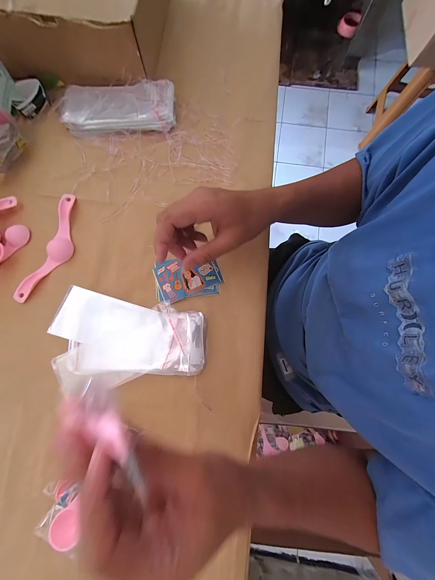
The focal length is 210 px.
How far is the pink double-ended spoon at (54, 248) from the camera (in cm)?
33.4
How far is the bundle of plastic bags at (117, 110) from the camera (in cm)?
37.1
